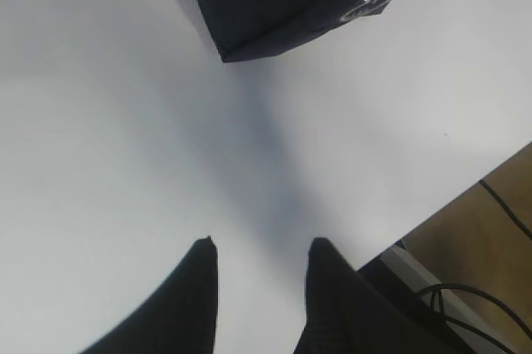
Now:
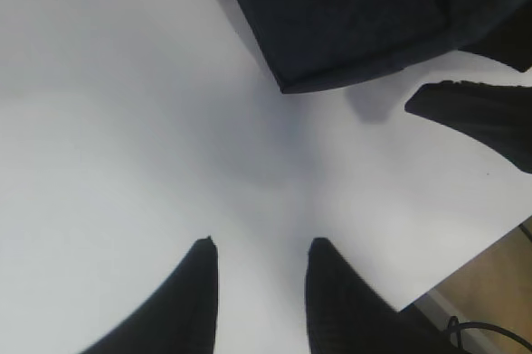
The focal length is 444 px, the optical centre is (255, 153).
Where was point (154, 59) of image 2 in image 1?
[129, 32]
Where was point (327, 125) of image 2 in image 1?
[294, 91]
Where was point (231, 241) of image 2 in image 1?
[207, 200]
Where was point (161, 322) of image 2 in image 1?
on the gripper
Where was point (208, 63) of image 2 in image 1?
[180, 36]
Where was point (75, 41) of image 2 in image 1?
[55, 17]
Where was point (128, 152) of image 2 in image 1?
[108, 119]
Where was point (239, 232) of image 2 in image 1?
[215, 192]
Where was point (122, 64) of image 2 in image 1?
[100, 37]
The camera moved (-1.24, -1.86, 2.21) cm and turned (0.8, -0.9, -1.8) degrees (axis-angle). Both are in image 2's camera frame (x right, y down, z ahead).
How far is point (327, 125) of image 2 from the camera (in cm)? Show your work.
In image 1: (294, 91)
Lens distortion: small
With the camera's turn undone = (294, 91) rotated by (-0.8, 0.9, 1.8) degrees = (303, 99)
Parallax in y = 99 - 125 = -26 px
Pixels from centre = 99 - 153 = -54 px
Depth = (focal length * move down - pixels from centre * move ahead) / parallax = (444 * (-1.86) - (-54) * 2.21) / (-26) = (-825.84 - (-119.34)) / (-26) = -706.5 / (-26) = 27.2 cm
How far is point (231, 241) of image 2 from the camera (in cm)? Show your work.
In image 1: (207, 200)
Lens distortion: small
With the camera's turn undone = (207, 200) rotated by (-0.8, 0.9, 1.8) degrees = (212, 205)
Parallax in y = 205 - 241 = -36 px
Pixels from centre = 205 - 153 = 52 px
Depth = (focal length * move down - pixels from centre * move ahead) / parallax = (444 * (-1.86) - 52 * 2.21) / (-36) = (-825.84 - 114.92) / (-36) = -940.76 / (-36) = 26.1 cm
